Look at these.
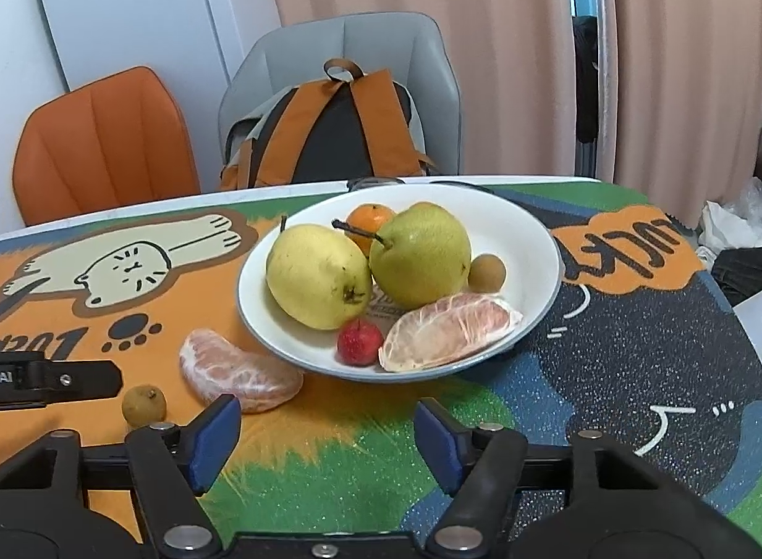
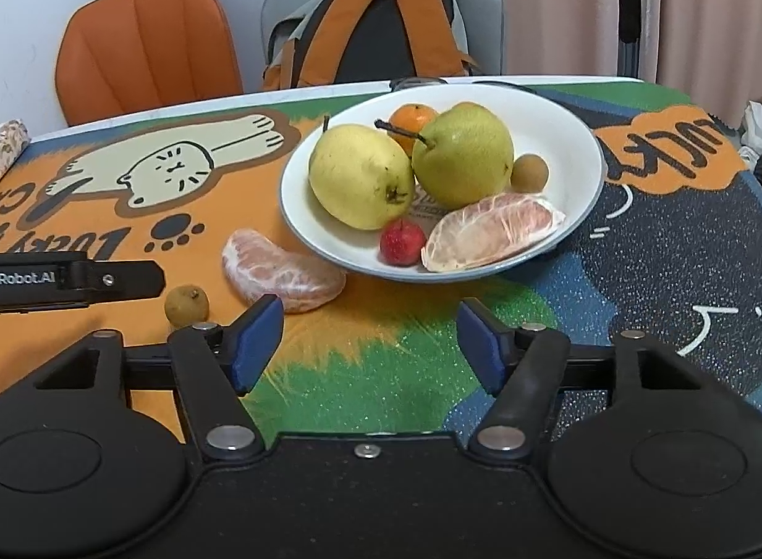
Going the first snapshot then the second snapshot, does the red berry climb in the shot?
yes
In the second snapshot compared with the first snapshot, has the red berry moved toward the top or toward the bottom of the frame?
toward the top
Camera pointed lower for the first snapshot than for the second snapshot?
no
